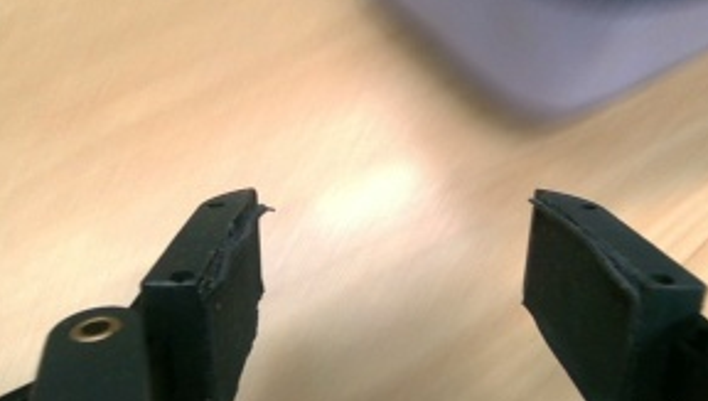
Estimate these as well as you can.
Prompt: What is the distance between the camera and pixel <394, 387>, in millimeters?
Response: around 117 mm

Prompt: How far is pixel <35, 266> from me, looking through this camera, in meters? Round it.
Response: around 0.13 m

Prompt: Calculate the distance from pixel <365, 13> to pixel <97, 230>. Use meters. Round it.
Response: around 0.11 m

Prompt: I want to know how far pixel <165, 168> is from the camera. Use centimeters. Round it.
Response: around 14 cm

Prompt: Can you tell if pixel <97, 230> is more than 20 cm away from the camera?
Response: nope

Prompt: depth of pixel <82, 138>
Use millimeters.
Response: around 145 mm

